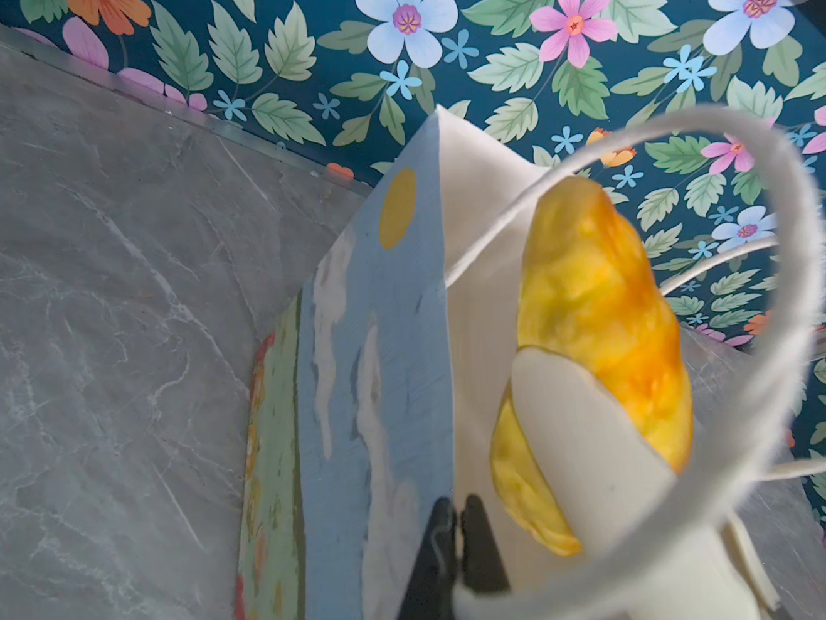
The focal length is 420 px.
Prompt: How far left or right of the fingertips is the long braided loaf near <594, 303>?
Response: 36 millimeters right.

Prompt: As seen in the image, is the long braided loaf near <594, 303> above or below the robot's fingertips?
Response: Above.

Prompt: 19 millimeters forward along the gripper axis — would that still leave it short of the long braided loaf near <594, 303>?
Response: Yes.

